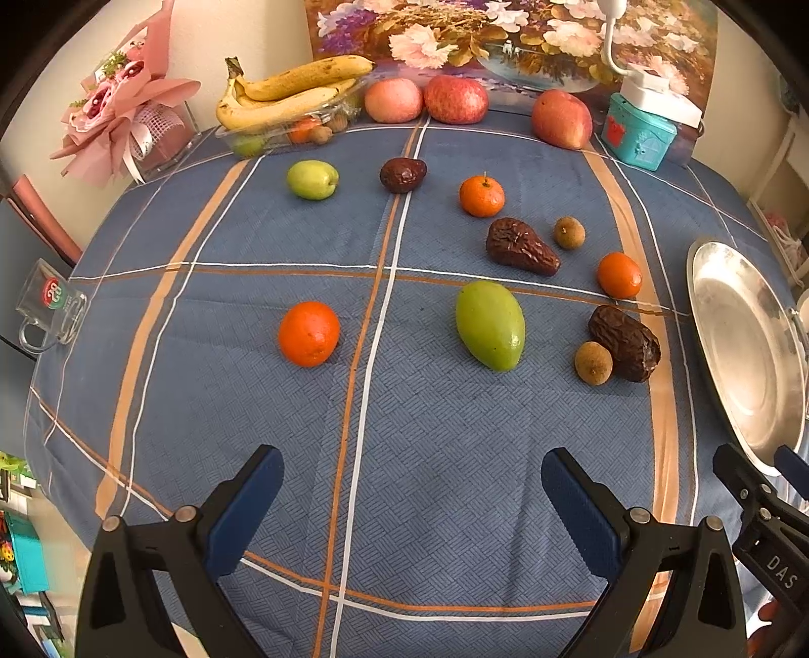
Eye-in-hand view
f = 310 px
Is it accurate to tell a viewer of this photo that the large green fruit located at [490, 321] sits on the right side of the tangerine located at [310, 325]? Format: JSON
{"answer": "yes"}
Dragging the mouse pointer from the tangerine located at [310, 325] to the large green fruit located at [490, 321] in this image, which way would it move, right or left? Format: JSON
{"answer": "right"}
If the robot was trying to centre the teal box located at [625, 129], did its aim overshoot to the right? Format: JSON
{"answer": "no"}
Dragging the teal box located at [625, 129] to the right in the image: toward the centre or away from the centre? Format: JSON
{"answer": "away from the centre"}
